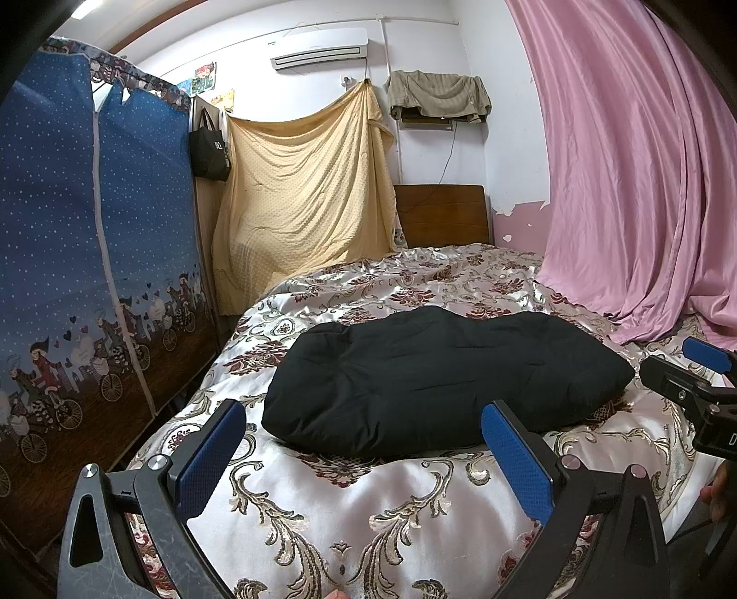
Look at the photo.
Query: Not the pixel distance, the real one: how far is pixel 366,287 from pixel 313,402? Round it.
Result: approx. 74 cm
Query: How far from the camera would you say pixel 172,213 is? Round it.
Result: approx. 99 cm
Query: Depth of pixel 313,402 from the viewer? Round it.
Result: approx. 31 cm
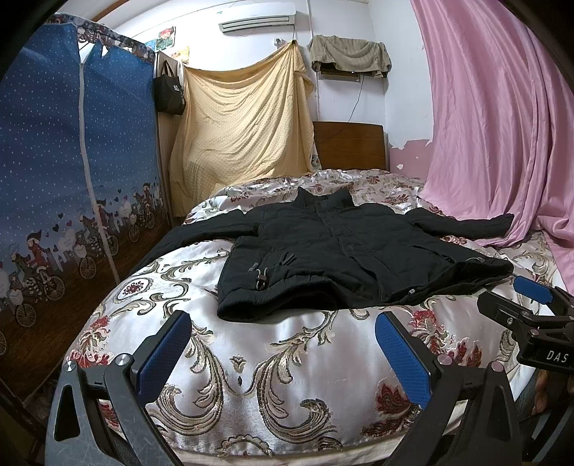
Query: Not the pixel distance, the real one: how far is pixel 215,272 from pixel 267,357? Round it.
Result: approx. 24 cm
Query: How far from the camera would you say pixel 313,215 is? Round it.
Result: approx. 70 cm
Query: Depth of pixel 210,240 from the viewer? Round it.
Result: approx. 51 cm
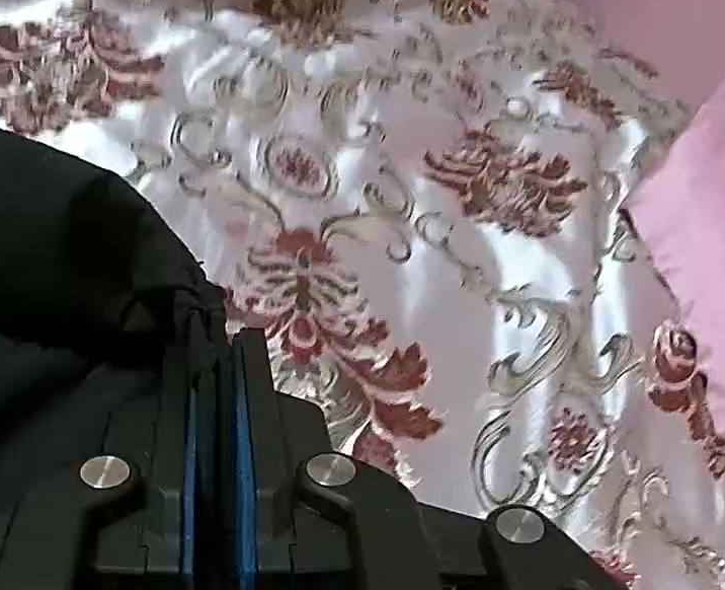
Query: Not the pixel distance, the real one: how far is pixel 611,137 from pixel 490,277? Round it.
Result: approx. 35 cm
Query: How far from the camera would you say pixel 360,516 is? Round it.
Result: approx. 7 cm
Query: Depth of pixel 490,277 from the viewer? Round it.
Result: approx. 44 cm
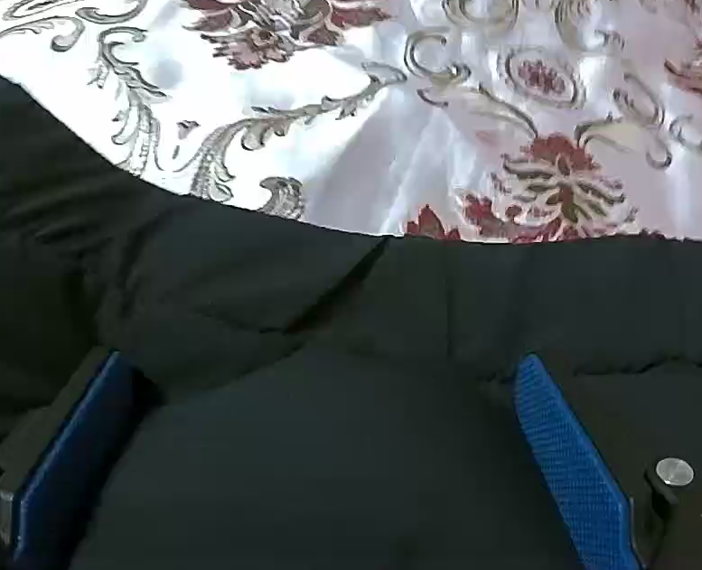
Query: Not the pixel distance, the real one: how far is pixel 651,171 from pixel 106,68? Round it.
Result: approx. 34 cm
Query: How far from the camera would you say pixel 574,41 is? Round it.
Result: approx. 37 cm
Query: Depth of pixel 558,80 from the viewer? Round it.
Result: approx. 33 cm
